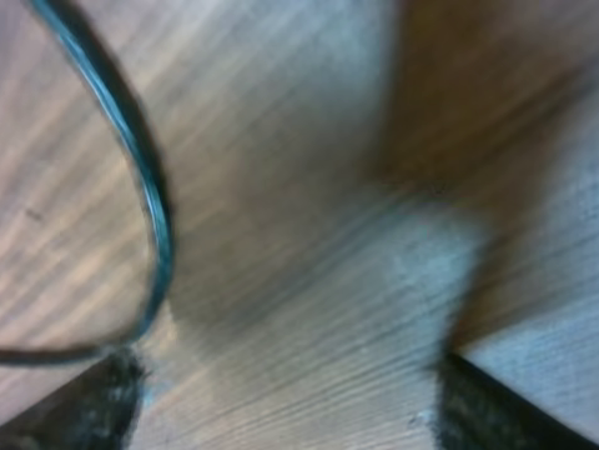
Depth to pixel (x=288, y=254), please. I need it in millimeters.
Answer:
92
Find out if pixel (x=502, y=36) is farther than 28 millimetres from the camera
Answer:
Yes
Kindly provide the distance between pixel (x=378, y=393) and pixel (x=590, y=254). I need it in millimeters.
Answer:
63
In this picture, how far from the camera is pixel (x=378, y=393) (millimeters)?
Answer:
110
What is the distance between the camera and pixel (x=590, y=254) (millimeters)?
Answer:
74
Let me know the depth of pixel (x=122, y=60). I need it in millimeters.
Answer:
77
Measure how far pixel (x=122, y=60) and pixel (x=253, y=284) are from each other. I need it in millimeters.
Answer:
56
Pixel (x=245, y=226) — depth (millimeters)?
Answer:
91
